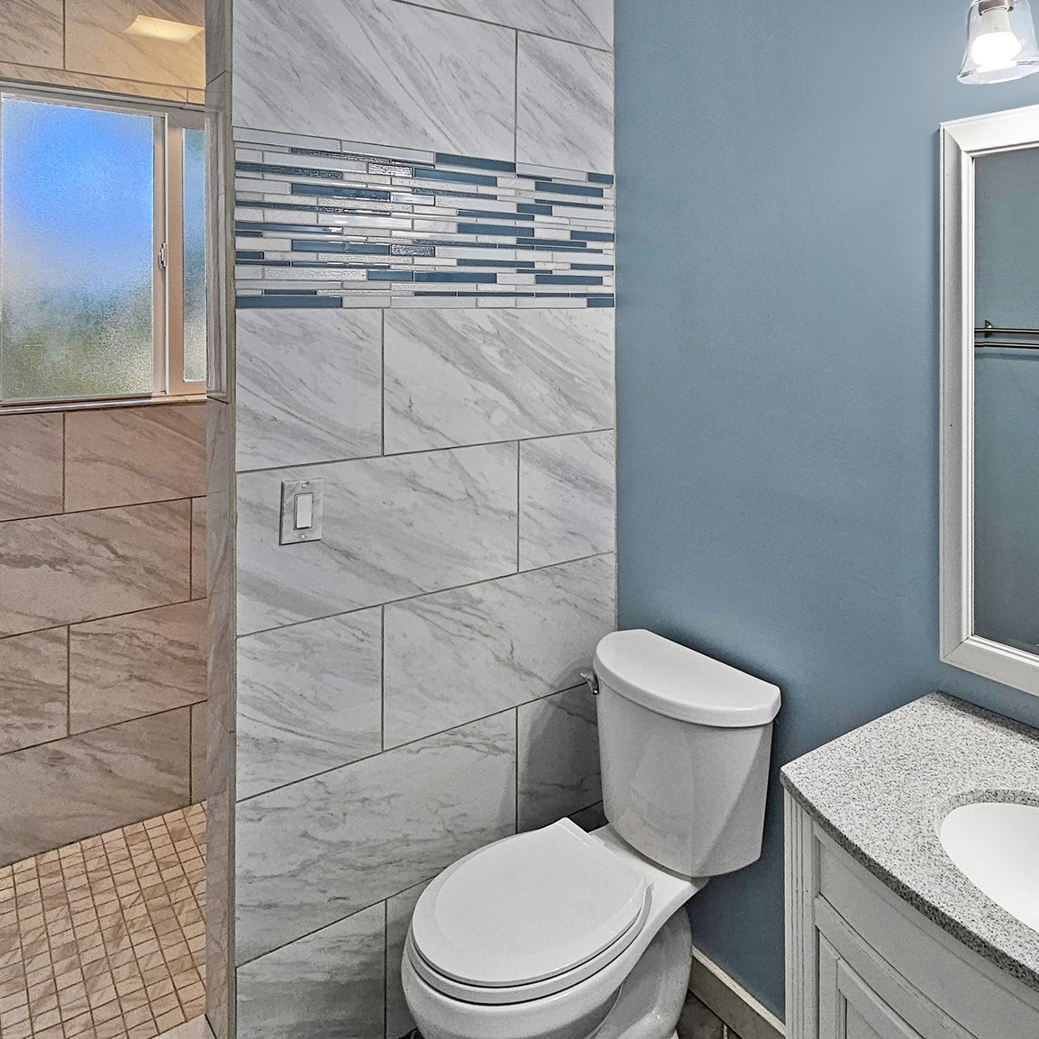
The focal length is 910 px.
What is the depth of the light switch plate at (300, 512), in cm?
166.7
